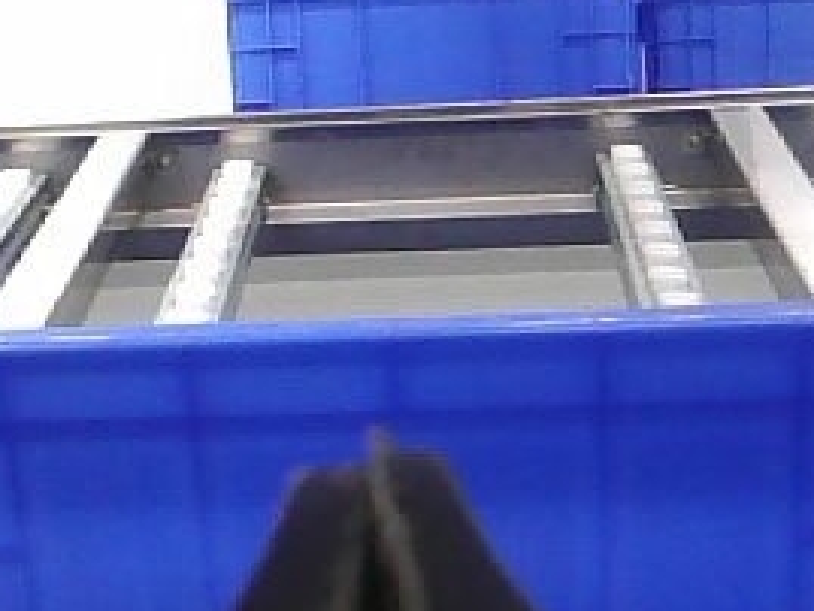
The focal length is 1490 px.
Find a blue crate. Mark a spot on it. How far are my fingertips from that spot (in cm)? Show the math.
Where the fingertips would meet: at (380, 573), depth ~ 11.7 cm
Blue crate: at (503, 25), depth ~ 153.0 cm
Ahead = object depth - fingertip depth = 153.0 - 11.7 = 141.3 cm
Right of the fingertips ~ 16.4 cm
Down from the fingertips ~ -17.5 cm
Total distance = sqrt(ahead**2 + right**2 + down**2) = sqrt(141.3**2 + 16.4**2 + (-17.5)**2) = 143.3 cm
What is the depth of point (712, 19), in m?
1.83
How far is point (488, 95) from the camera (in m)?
1.55
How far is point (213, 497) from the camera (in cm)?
51.9
